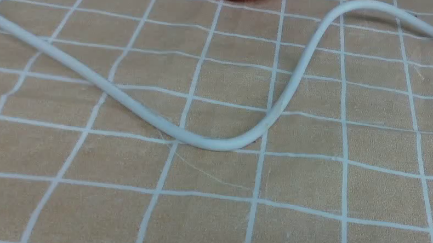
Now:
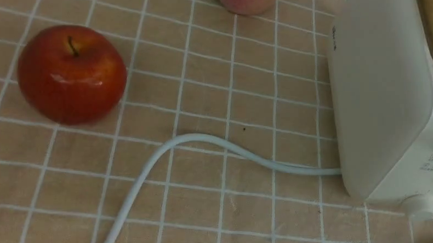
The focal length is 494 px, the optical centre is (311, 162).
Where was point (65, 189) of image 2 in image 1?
[235, 47]
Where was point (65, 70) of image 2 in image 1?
out of view
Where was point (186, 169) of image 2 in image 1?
[360, 43]
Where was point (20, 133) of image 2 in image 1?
[185, 4]
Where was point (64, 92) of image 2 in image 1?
out of view
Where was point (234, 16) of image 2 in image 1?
out of view
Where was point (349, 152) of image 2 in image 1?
out of view
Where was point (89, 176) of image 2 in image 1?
[258, 39]
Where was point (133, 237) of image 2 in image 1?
[313, 90]
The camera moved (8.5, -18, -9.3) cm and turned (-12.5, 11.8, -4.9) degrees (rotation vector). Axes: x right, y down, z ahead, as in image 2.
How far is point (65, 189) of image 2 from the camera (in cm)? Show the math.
Same point in image 1: (235, 47)
Lens distortion: small
Without the rotation = (235, 47) rotated by (12.5, -11.8, 4.9) degrees = (131, -97)
Disparity in y = -97 - 189 = -286 px
Pixels from centre = -97 - 162 = -259 px
Depth = (focal length * move down - pixels from centre * move ahead) / disparity = (494 * (-18) - (-259) * (-9.3)) / (-286) = (-8892 - 2408.7) / (-286) = -11300.7 / (-286) = 39.5 cm
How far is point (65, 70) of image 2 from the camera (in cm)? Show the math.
Same point in image 1: out of view, so can't triangulate
Depth by eye ≈ 37.3 cm
